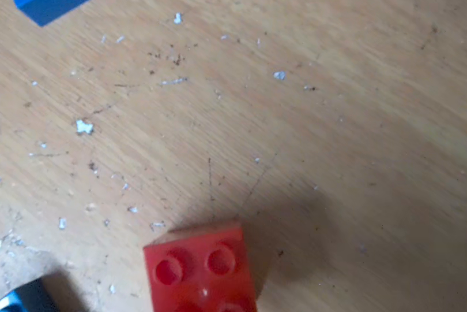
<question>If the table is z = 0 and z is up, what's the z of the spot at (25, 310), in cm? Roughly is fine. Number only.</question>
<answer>2</answer>
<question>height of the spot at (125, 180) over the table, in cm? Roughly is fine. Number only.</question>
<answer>0</answer>
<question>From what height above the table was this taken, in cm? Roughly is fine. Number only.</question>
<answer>15</answer>
